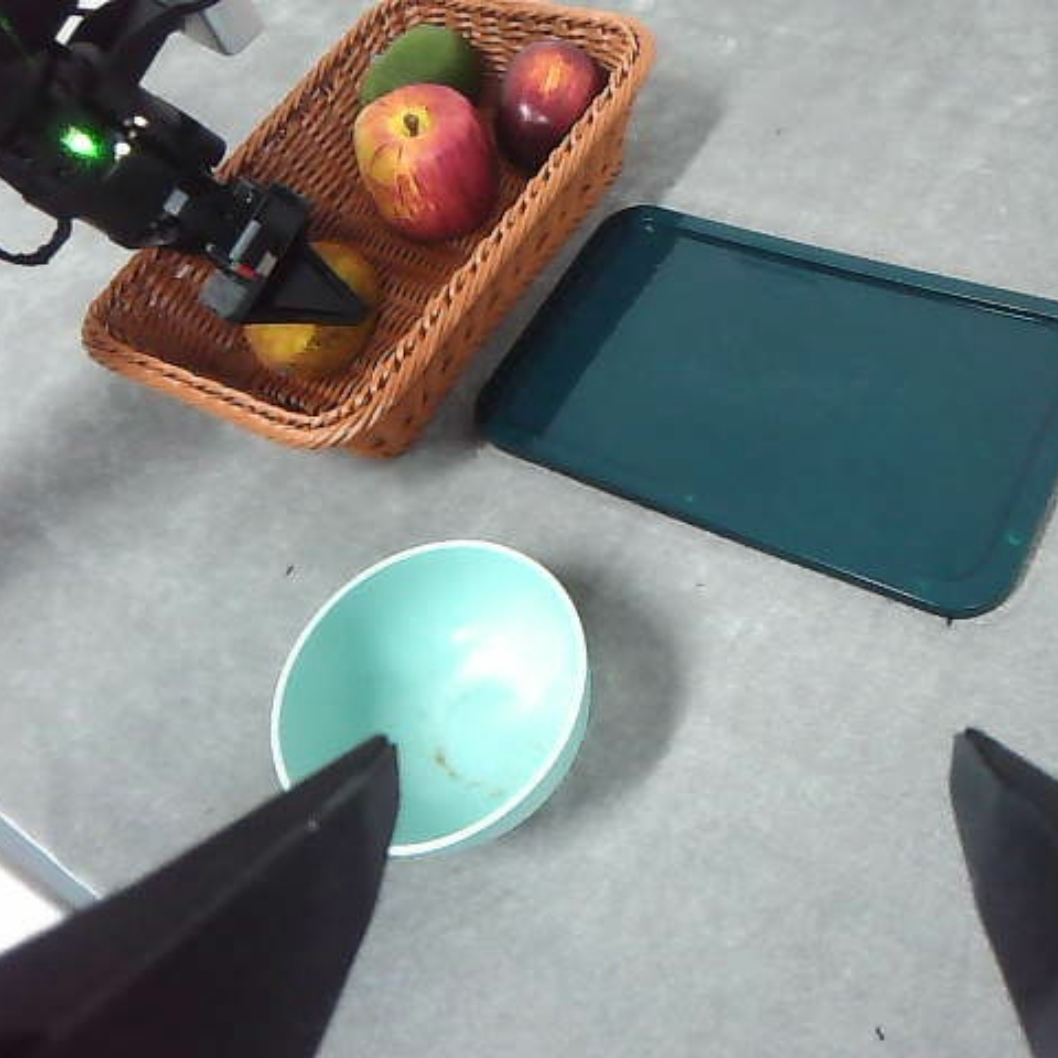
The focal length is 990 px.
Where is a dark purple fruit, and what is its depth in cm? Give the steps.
Pixel: (549, 89)
Opposite edges: (502, 139), (580, 49)
Size in pixels = √((580 − 502)² + (139 − 49)²) = 119 px
Physical size ≈ 6.0 cm
Distance from the camera = focal length × physical size ÷ size in pixels = 990 × 6.0 ÷ 119 = 49.9 cm
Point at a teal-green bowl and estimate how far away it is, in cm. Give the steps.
Pixel: (435, 691)
Opposite edges: (314, 615), (567, 772)
Size in pixels = √((567 − 314)² + (772 − 615)²) = 298 px
Physical size ≈ 11.5 cm
Distance from the camera = focal length × physical size ÷ size in pixels = 990 × 11.5 ÷ 298 = 38.2 cm
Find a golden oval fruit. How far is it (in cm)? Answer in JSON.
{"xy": [314, 329], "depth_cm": 48.5}
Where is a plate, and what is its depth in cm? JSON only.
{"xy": [803, 400], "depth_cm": 45.6}
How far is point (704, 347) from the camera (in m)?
0.483
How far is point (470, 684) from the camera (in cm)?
42.3
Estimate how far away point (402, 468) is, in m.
0.489
